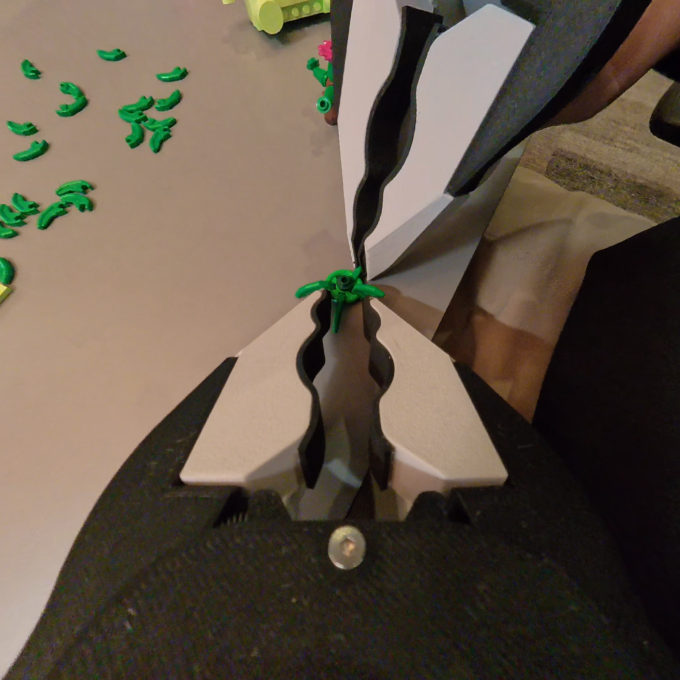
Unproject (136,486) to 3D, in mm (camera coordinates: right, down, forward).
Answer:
(-39, 28, 65)

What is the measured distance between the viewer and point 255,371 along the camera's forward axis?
0.302 feet

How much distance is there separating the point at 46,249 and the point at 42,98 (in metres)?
0.12

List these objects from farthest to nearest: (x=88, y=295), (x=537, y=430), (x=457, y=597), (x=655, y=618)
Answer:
(x=88, y=295) > (x=537, y=430) > (x=655, y=618) > (x=457, y=597)

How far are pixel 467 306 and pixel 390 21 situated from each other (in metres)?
0.12

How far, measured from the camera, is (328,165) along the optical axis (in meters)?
0.18

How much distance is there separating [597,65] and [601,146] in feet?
4.53

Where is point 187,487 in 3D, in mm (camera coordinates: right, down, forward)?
(-30, 29, 65)

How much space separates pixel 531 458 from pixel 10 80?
0.36 m

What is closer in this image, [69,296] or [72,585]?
[72,585]

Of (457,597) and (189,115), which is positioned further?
(189,115)

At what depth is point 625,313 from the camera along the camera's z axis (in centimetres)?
13.2

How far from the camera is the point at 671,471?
0.333 ft

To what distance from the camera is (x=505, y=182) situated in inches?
6.82

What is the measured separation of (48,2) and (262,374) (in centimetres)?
36.6

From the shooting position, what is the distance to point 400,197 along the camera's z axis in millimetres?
110

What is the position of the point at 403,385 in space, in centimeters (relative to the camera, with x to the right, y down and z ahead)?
(1.7, 1.2, 8.6)

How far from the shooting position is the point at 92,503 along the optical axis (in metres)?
0.14

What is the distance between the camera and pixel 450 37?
79 millimetres

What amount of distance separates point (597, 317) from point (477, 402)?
111 millimetres

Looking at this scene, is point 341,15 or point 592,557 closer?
point 592,557

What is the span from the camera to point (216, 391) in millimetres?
86

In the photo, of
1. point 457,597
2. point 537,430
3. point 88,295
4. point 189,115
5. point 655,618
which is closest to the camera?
point 457,597
